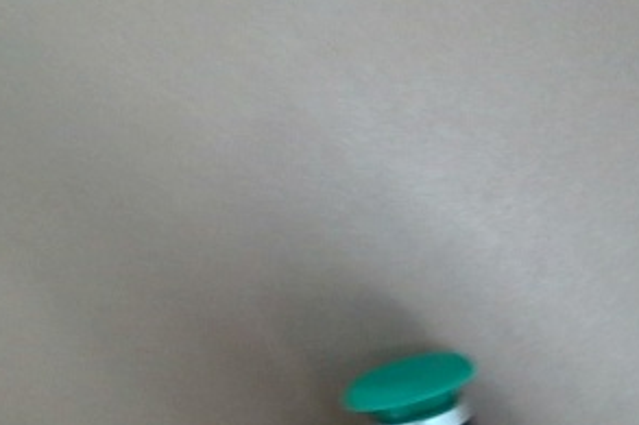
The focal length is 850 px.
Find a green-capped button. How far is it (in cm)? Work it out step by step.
Position in the image: (406, 391)
Edges: (348, 405), (475, 373)
Apparent span = √((475 - 348)² + (405 - 373)²) = 131 px
Physical span ≈ 3.7 cm
Distance from the camera = focal length × physical span / apparent span = 850 × 3.7 / 131 = 24.0 cm
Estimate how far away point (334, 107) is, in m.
0.261
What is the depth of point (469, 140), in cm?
26.0
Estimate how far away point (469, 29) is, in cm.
25.8
